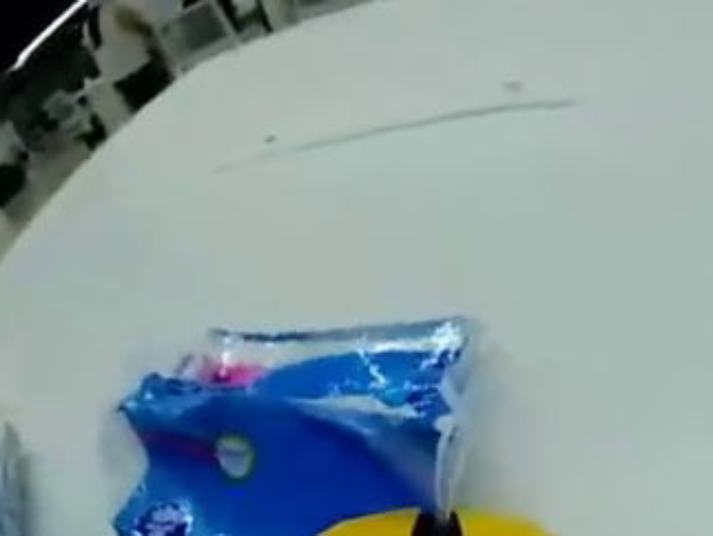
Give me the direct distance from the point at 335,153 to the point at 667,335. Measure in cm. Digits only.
24.8
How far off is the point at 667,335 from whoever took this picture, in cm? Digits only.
13.6
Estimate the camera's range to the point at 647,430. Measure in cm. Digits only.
11.6
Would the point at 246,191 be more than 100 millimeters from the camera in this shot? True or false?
true
